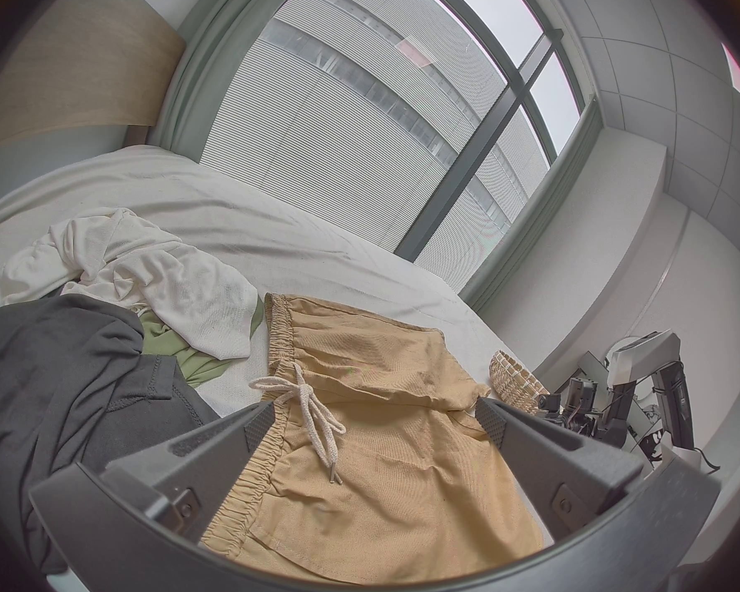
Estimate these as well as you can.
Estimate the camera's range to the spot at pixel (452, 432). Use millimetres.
Close to 254 millimetres.

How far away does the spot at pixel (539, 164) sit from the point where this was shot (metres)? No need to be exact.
Approximately 1.42 metres.

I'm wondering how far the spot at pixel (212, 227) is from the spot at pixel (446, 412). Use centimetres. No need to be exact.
Around 56 centimetres.

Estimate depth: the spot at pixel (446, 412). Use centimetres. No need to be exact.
Roughly 31 centimetres.

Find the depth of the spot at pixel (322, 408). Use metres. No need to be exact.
Close to 0.20 metres.

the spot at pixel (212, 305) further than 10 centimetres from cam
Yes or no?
yes

